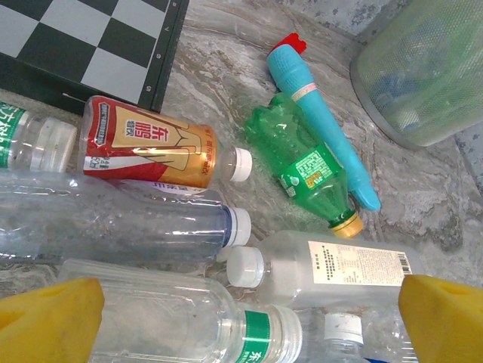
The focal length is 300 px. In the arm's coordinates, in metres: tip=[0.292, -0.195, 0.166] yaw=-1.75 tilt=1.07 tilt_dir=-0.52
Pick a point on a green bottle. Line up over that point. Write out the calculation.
Green bottle: pixel (311, 175)
Going straight down, the gripper lands at: (163, 317)
Offset right in the picture ≈ 0.124 m
Offset up in the picture ≈ 0.129 m
Picture right, in the arm's axes = (cos(yaw), sin(yaw)) = (cos(-1.75), sin(-1.75)) = (-0.178, -0.984)
Picture up, in the arm's axes = (-sin(yaw), cos(yaw)) = (0.984, -0.178)
Move = offset right × picture right + offset up × picture up = 0.124 × (-0.178, -0.984) + 0.129 × (0.984, -0.178) = (0.105, -0.145) m
Goal = tip + move = (0.292, -0.195) + (0.105, -0.145) = (0.397, -0.340) m
Length of the move = √(0.105² + (-0.145)²) = 0.179 m
Lined up to begin with (within 0.02 m)? 0.179 ≥ 0.02, so no
